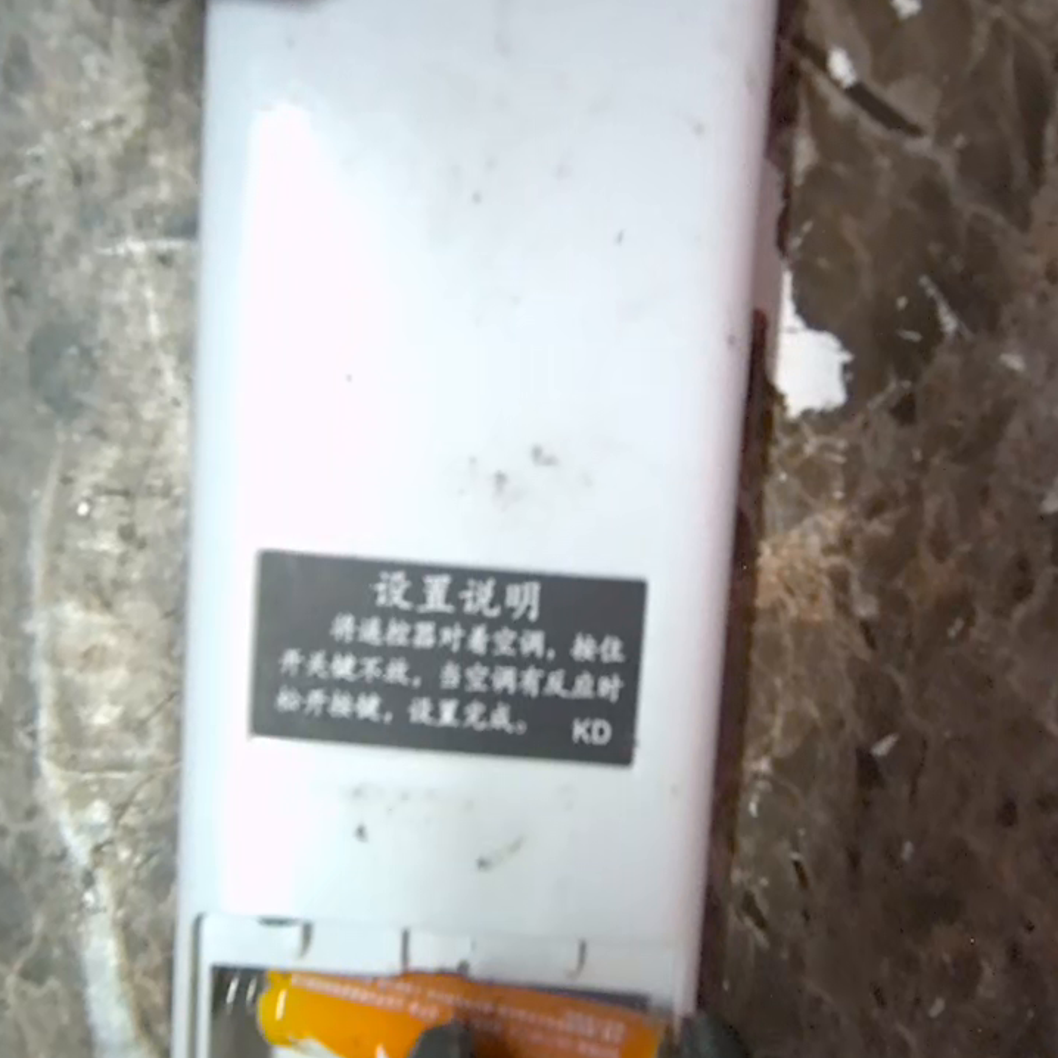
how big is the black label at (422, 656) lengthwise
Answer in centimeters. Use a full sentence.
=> The longest visible dimension of the black label at (422, 656) is 3.6 cm.
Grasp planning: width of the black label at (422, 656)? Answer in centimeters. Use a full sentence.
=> For the black label at (422, 656), the width is 1.6 cm.
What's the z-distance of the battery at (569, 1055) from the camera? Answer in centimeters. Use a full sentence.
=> In camera coordinates, the battery at (569, 1055) has a depth of 9.3 cm.
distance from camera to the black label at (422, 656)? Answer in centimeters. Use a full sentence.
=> The black label at (422, 656) lies at roughly 9.3 cm from the camera.
